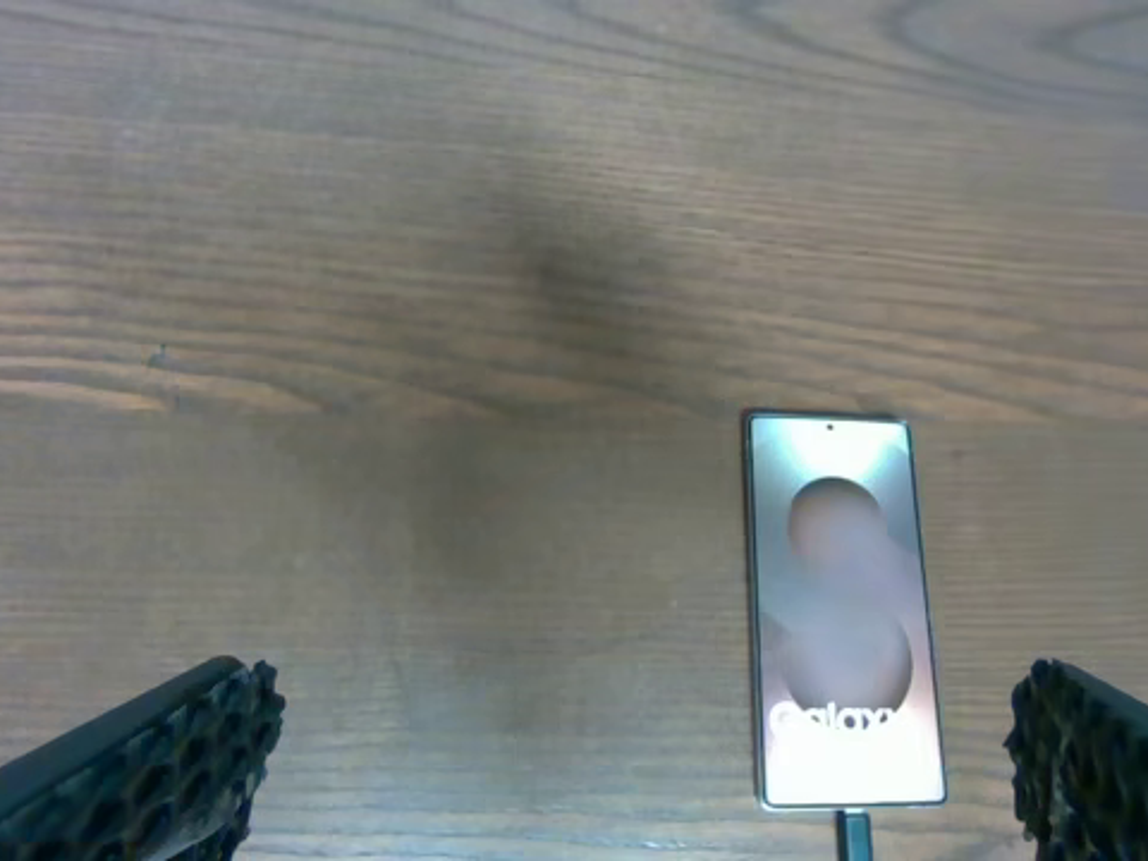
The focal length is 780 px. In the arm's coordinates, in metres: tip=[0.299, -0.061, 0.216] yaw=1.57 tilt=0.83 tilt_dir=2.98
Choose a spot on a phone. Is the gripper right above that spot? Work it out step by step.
Phone: at (847, 716)
Spot straight below the gripper: (542, 716)
Gap right in the image ≈ 0.122 m
Gap up in the image ≈ 0.001 m
Image right, in the arm's axes = (cos(yaw), sin(yaw)) = (cos(1.57), sin(1.57)) = (0.001, 1.000)
Image up, in the arm's axes = (-sin(yaw), cos(yaw)) = (-1.000, 0.001)
Move = gap right * image right + gap up * image up = 0.122 * (0.001, 1.000) + 0.001 * (-1.000, 0.001) = (-0.001, 0.122) m
New position = tip + move = (0.299, -0.061) + (-0.001, 0.122) = (0.298, 0.061) m
Distance to move = sqrt((-0.001)^2 + 0.122^2) = 0.122 m
Lined up (within 0.02 m)? 0.122 >= 0.02, so no
